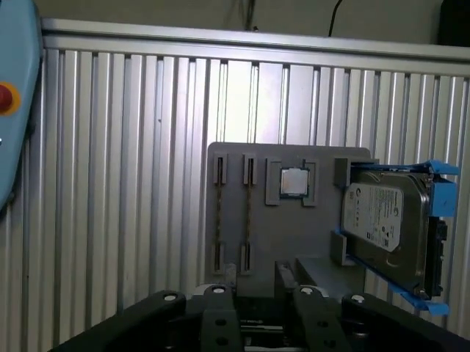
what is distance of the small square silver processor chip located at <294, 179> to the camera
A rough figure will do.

I'd say 35 cm.

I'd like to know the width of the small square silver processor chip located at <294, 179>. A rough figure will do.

I'd put it at 3 cm.

